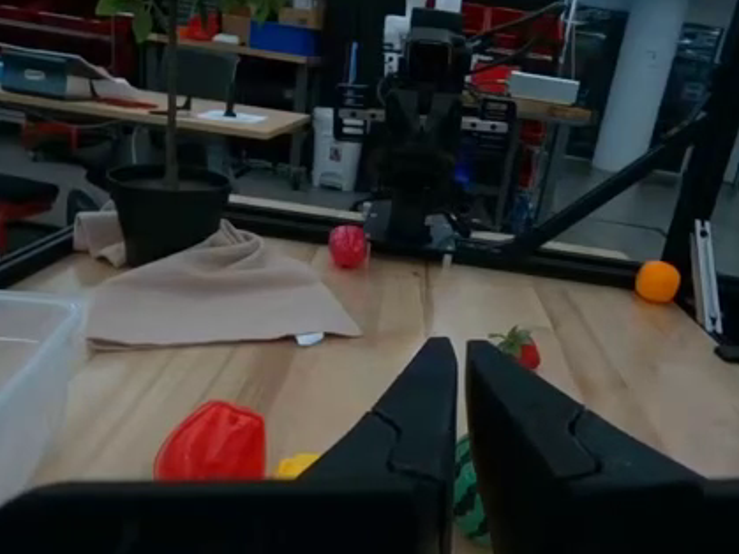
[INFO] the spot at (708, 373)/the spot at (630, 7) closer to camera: The spot at (708, 373).
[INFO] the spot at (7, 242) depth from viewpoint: 9.9 ft.
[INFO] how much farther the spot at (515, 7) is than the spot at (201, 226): 14.6 ft.
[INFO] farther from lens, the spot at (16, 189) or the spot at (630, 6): The spot at (630, 6).
